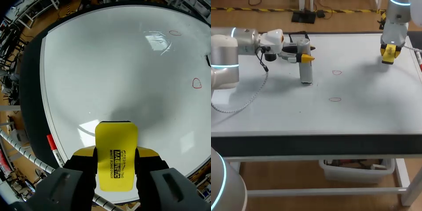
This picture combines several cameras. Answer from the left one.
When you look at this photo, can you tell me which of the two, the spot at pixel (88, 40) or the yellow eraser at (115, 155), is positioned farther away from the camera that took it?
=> The farther one is the spot at pixel (88, 40).
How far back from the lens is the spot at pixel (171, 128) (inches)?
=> It's 5.8 inches away.
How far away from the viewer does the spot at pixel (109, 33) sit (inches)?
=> The spot at pixel (109, 33) sits about 6.6 inches away.
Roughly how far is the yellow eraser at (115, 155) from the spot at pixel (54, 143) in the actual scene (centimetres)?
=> It comes to 16.0 centimetres.
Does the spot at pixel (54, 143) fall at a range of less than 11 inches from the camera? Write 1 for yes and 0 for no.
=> 1
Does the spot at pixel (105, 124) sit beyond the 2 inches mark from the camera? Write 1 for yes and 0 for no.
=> 1
